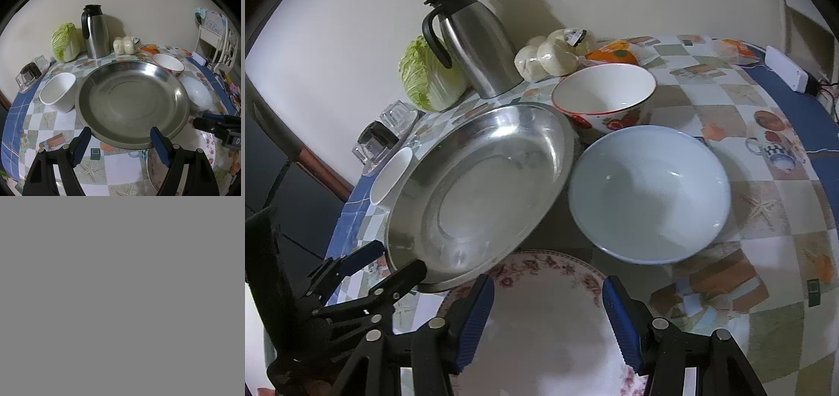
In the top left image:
The segment joining the surface at (69,125) and the table at pixel (120,170) has a length of 15.2 centimeters.
The segment joining the surface at (171,44) and the surface at (192,102) has a length of 57.3 centimeters.
The segment joining the surface at (46,106) and the surface at (163,140) has a length of 32.6 centimeters.
The segment joining the surface at (155,51) and the surface at (54,147) has a length of 50.5 centimeters.
From the lens, the table at pixel (120,170) is about 13.9 centimeters away.
By my estimate, the surface at (46,106) is 23.4 centimeters from the camera.
Between the surface at (192,102) and the surface at (163,140), the lens is nearest to the surface at (163,140).
